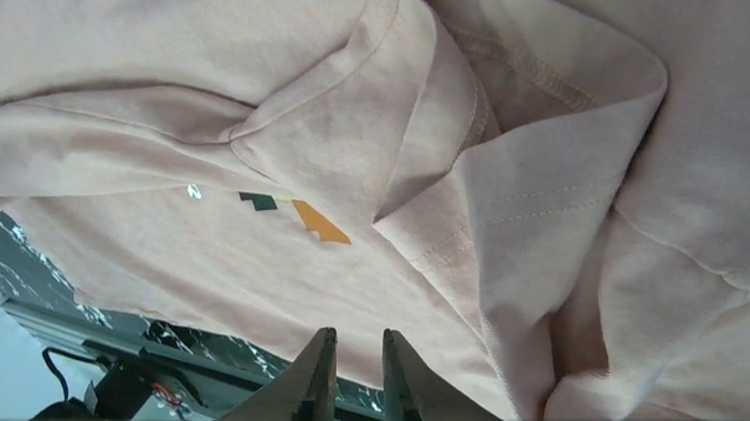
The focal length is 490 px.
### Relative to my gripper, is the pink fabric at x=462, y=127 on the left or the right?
right

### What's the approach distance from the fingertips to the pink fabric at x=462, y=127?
56 millimeters

